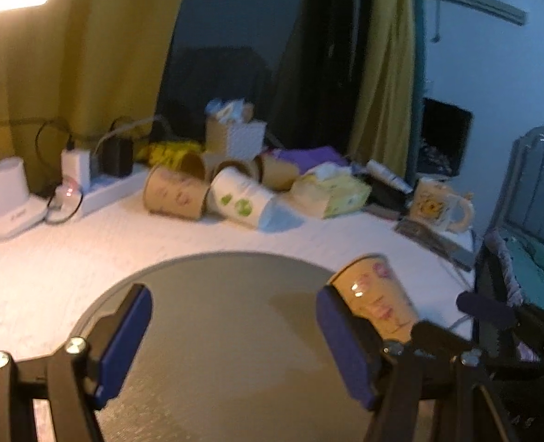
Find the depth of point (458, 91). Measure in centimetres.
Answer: 161.6
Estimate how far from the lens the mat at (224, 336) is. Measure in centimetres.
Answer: 21.4
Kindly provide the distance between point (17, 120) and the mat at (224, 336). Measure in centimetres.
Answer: 39.3
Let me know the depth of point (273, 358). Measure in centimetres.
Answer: 20.3
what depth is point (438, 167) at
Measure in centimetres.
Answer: 149.8
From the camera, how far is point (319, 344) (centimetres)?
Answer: 22.5
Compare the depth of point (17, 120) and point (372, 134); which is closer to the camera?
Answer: point (17, 120)
